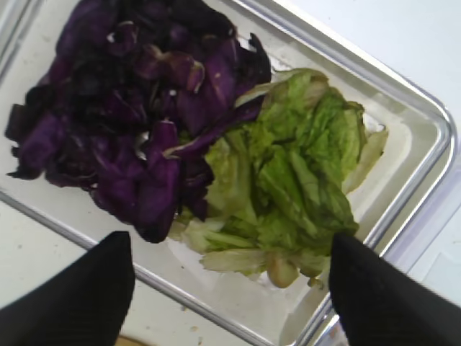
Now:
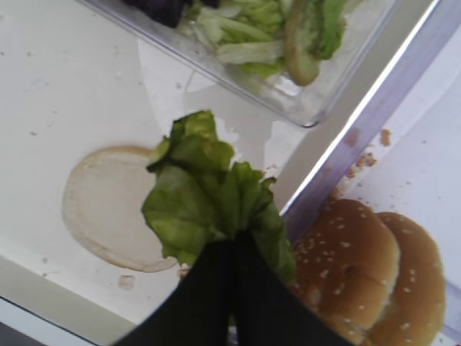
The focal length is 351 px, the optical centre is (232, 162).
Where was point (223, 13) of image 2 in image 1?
[209, 226]
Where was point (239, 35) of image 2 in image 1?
[223, 244]
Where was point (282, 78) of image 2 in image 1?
[264, 272]
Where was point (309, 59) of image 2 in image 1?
[288, 268]
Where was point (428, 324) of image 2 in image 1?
out of view
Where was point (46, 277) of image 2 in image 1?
out of view
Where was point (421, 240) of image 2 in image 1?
out of view
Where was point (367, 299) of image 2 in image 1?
out of view
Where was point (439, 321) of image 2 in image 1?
out of view
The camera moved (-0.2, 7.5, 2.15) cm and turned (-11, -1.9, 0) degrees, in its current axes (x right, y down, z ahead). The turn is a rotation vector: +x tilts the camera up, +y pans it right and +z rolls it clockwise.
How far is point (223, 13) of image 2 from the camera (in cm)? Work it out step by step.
Match in image 1: (209, 226)
Lens distortion: small
With the camera's turn undone = (209, 226) rotated by (11, 1.9, 0) degrees = (221, 158)
Shift in y = 158 - 13 = 145 px
Pixels from centre = 158 - 162 = -4 px
Depth = (focal length × move down - pixels from centre × move ahead) / shift = (351 × 7.5 - (-4) × 2.15) / 145 = (2632.5 - (-8.6)) / 145 = 2641.1 / 145 = 18.2 cm
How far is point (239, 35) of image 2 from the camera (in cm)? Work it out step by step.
Match in image 1: (223, 244)
Lens distortion: small
With the camera's turn undone = (223, 244) rotated by (11, 1.9, 0) degrees = (235, 175)
Shift in y = 175 - 35 = 140 px
Pixels from centre = 175 - 162 = 13 px
Depth = (focal length × move down - pixels from centre × move ahead) / shift = (351 × 7.5 - 13 × 2.15) / 140 = (2632.5 - 27.95) / 140 = 2604.55 / 140 = 18.6 cm
